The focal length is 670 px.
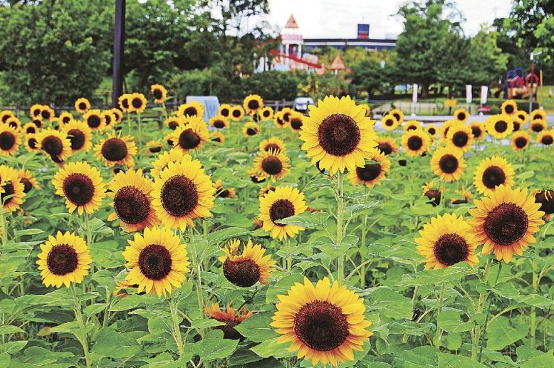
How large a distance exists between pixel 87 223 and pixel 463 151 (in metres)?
3.45

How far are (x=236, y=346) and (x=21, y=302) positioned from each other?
0.98 meters

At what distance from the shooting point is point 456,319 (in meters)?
2.29

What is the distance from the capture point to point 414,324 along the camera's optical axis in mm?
2285

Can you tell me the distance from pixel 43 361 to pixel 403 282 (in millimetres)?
1273

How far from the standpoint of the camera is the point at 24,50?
92.7ft

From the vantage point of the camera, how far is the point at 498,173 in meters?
3.74

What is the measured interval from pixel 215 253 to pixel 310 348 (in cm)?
71

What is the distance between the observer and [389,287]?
212 centimetres

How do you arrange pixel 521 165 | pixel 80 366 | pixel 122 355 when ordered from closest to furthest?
pixel 122 355 < pixel 80 366 < pixel 521 165

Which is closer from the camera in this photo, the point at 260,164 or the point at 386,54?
the point at 260,164

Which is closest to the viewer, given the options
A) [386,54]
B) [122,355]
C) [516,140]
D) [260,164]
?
[122,355]

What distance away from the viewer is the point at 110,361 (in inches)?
104

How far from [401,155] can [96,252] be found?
3.79 m

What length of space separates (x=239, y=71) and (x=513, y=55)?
132 ft

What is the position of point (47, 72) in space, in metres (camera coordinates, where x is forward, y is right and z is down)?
(28.15, -9.64, -4.66)

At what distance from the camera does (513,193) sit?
6.89ft

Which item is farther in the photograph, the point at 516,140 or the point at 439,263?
the point at 516,140

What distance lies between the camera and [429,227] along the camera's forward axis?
236 cm

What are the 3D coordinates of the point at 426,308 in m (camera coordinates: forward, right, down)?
(3.13, 0.70, 0.58)

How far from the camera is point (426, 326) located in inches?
88.8

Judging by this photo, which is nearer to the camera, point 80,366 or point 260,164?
point 80,366

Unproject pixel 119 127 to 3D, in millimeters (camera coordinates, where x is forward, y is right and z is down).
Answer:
(8415, -1980, -706)
